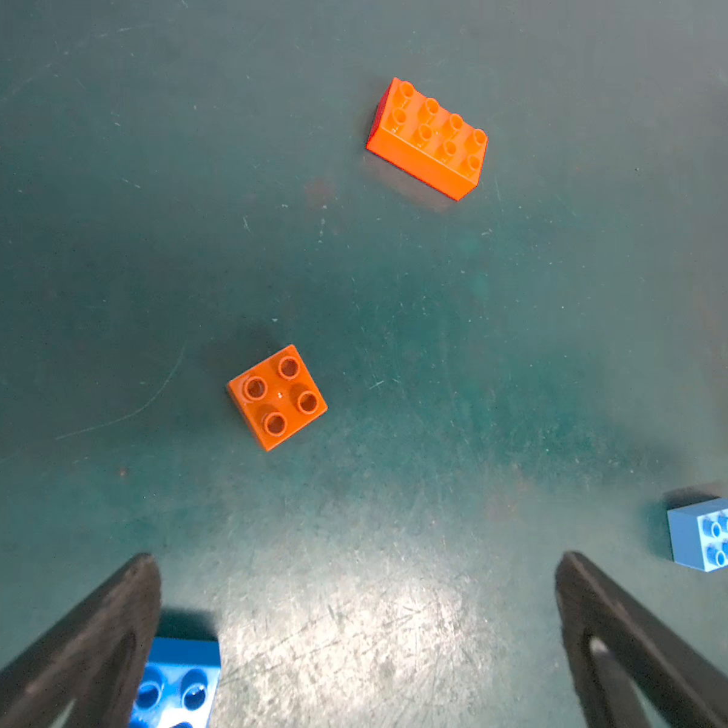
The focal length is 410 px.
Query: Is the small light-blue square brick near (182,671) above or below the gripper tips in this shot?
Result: Below.
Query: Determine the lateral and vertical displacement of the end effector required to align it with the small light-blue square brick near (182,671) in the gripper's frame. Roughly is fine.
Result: Left: 6 cm / down: 7 cm.
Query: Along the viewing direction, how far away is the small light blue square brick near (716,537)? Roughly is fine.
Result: 25 cm.
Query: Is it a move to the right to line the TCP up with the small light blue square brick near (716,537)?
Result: Yes.
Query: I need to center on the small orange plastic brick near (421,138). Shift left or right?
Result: Right.
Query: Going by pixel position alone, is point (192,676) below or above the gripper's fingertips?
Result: Below.
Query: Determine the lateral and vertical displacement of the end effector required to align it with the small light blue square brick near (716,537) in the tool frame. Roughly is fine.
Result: Right: 22 cm / down: 12 cm.
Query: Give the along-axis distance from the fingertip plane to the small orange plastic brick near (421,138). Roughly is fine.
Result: 18 cm.
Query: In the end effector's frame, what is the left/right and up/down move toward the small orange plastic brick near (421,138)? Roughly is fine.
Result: Right: 3 cm / up: 9 cm.
